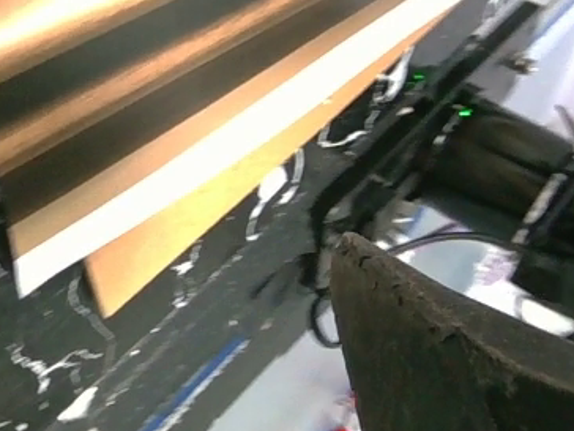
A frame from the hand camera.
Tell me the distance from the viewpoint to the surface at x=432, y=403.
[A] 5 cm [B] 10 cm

[B]

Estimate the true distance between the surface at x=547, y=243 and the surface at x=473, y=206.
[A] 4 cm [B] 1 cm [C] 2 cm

[A]

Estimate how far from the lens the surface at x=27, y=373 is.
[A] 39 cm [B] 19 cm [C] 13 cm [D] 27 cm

[B]

